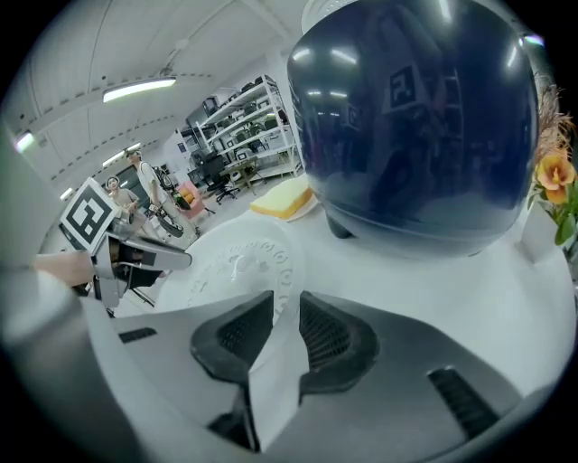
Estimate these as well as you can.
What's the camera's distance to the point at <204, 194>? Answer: Roughly 140.3 in from the viewpoint.
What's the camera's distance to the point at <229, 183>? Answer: Roughly 128.5 in from the viewpoint.
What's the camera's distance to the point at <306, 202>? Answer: Roughly 10.7 in from the viewpoint.
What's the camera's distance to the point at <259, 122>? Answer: Roughly 93.4 in from the viewpoint.
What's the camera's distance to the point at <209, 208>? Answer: Roughly 120.8 in from the viewpoint.
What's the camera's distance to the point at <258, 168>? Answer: Roughly 133.5 in from the viewpoint.
